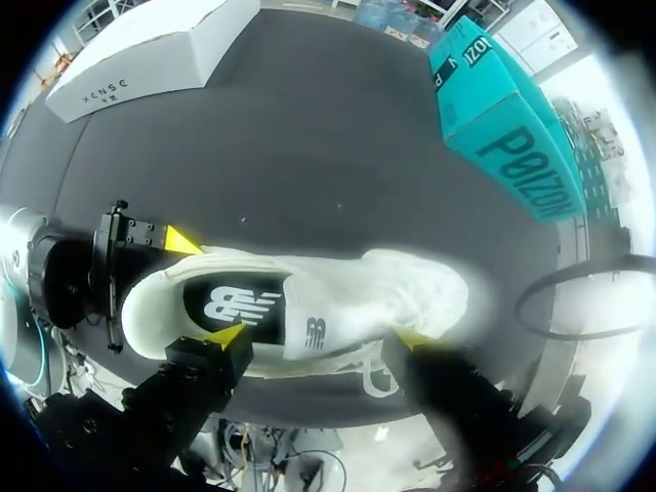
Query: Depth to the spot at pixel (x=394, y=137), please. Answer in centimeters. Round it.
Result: roughly 24 cm
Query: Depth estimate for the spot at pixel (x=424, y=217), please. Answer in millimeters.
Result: roughly 241 mm
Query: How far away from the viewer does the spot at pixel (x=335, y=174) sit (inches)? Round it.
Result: roughly 9 in
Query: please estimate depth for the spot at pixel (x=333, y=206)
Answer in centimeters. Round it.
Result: roughly 22 cm
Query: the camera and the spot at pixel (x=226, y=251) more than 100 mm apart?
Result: yes
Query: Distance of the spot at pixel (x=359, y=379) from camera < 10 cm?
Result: no
